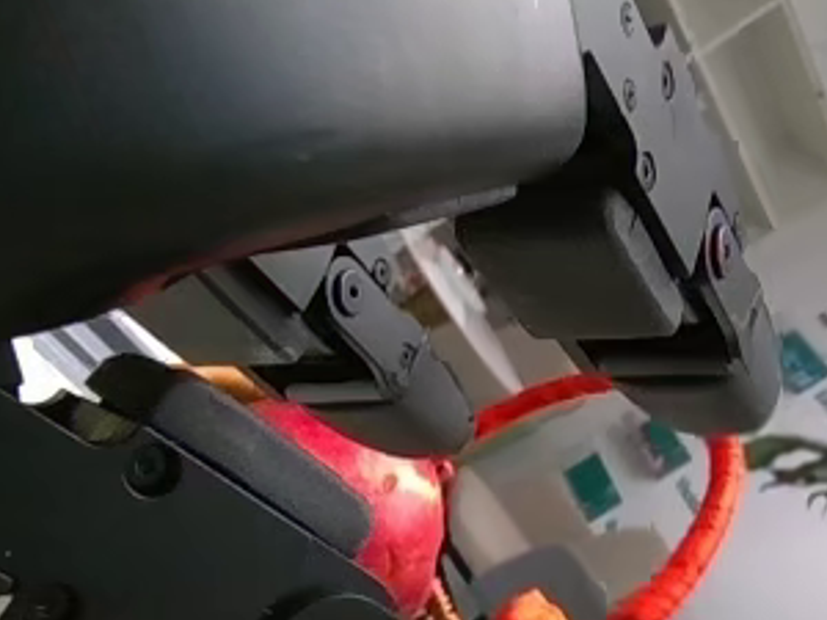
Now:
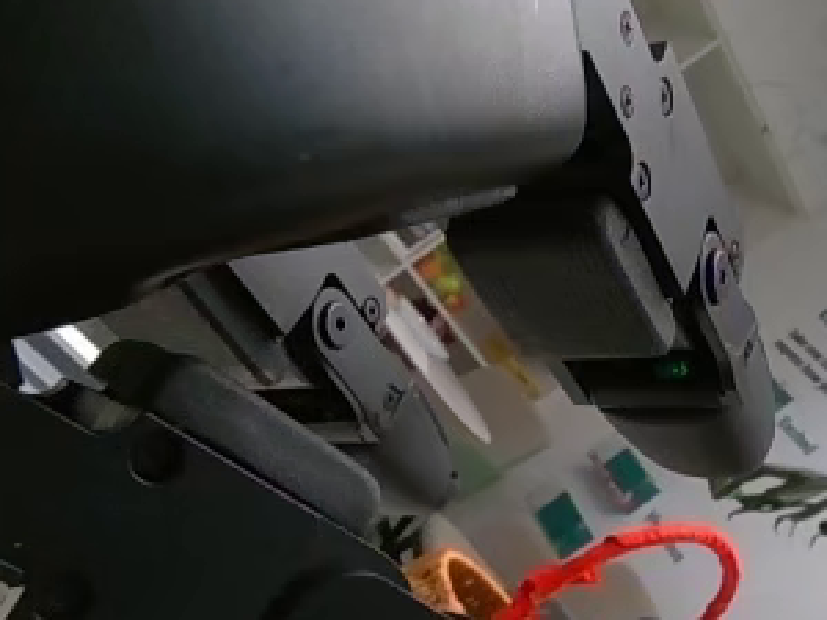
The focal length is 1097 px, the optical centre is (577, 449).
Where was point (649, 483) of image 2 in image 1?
[681, 450]
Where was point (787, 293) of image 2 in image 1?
out of view
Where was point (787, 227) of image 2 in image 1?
out of view
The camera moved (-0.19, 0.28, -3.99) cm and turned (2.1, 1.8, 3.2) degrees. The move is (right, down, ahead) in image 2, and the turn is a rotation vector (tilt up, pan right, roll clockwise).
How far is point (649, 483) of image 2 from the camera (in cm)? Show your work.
In image 1: (681, 450)
Lens distortion: small
Corrected for the turn = (681, 450) rotated by (-2.1, -1.8, -3.2) degrees = (647, 485)
Shift in x = 647 - 649 = -2 px, too small to triangulate
Depth by eye ~ 375.2 cm
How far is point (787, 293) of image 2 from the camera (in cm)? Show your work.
In image 1: out of view, so can't triangulate
Depth by eye ~ 400.5 cm
